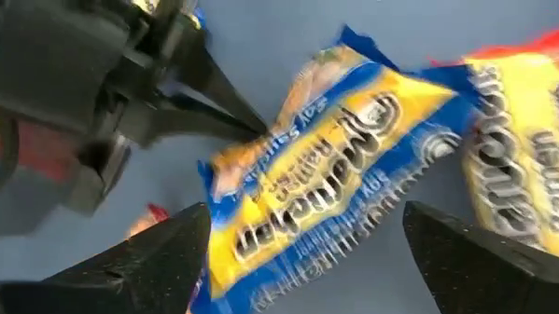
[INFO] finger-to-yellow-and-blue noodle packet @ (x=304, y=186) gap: 1.5 inches.
